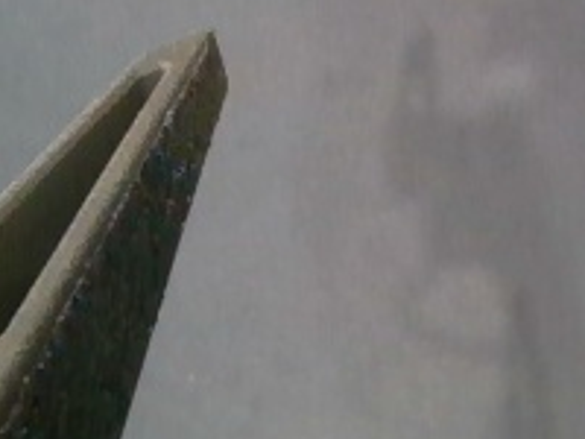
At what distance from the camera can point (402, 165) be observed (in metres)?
0.32

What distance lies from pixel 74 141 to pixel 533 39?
0.22 meters

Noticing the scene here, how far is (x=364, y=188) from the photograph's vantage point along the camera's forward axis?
1.070 ft

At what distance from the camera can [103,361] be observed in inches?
3.81

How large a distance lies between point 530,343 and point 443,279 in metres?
0.04

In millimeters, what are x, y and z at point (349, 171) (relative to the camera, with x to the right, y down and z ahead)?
(20, -16, 326)

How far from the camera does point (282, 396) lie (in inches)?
13.99

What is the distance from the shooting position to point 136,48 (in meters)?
0.33

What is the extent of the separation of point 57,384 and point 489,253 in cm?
24.8

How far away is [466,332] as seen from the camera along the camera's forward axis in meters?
0.33

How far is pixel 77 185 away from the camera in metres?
0.10

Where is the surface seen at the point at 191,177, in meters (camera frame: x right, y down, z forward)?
(-0.011, -0.005, 0.120)

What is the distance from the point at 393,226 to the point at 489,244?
1.31 inches

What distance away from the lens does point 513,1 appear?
0.969ft

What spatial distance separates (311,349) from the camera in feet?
1.14

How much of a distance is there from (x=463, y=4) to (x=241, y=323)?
5.37 inches

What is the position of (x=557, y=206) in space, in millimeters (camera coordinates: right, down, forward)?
(88, -4, 310)
